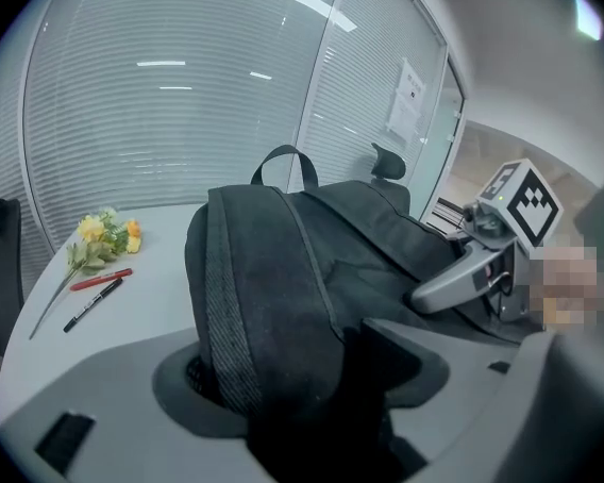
point (433, 175) vs point (325, 147) farther: point (433, 175)
front-most of point (364, 166), point (432, 197): point (364, 166)
sensor-to-point (181, 214) distance (metres): 0.424
point (182, 121) z-depth (metres): 0.362
point (425, 145) depth (metres): 1.049
point (181, 214) distance from point (432, 197) (metres): 2.433
